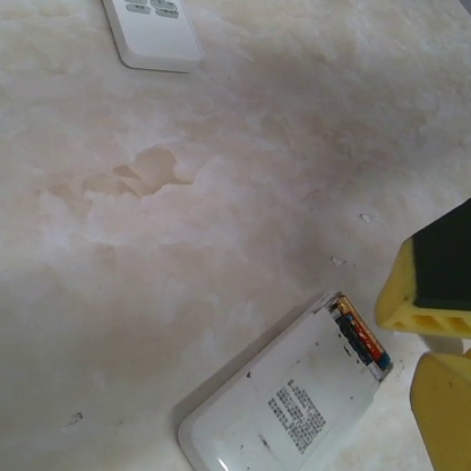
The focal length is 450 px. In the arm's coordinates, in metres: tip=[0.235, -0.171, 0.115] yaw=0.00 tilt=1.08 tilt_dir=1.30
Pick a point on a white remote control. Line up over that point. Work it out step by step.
White remote control: at (155, 37)
Going straight down, the gripper lands at: (70, 424)
Error right in the picture ≈ 0.016 m
Error up in the picture ≈ 0.215 m
Picture right, in the arm's axes = (cos(yaw), sin(yaw)) = (cos(0.00), sin(0.00)) = (1.000, 0.000)
Picture up, in the arm's axes = (-sin(yaw), cos(yaw)) = (0.000, 1.000)
Move = error right × picture right + error up × picture up = 0.016 × (1.000, 0.000) + 0.215 × (0.000, 1.000) = (0.016, 0.215) m
Target = tip + move = (0.235, -0.171) + (0.016, 0.215) = (0.251, 0.044) m
Distance to move = √(0.016² + 0.215²) = 0.216 m
Lined up already (within 0.02 m)? 0.216 ≥ 0.02, so no
